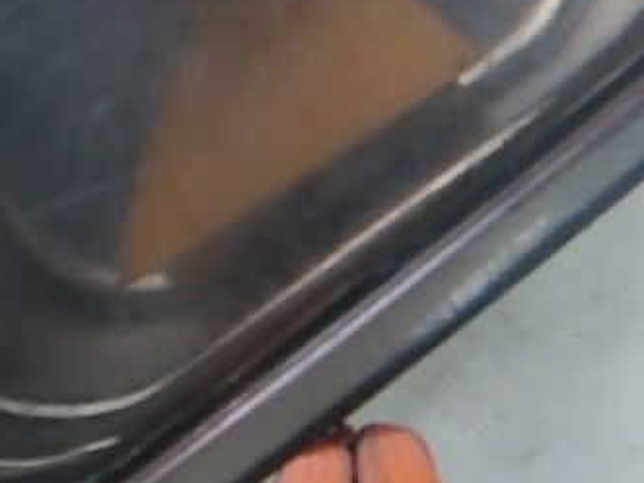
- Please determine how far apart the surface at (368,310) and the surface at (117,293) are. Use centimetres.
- Best guess: 8.1 cm.
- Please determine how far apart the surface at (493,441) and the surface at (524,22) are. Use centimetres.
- Best guess: 8.2 cm.
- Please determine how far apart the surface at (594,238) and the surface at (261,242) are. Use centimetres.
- Best guess: 6.5 cm.
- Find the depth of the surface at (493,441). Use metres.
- Its depth is about 0.191 m.
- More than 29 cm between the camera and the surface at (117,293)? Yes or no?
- No
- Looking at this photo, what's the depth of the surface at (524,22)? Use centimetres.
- 17.6 cm or so.
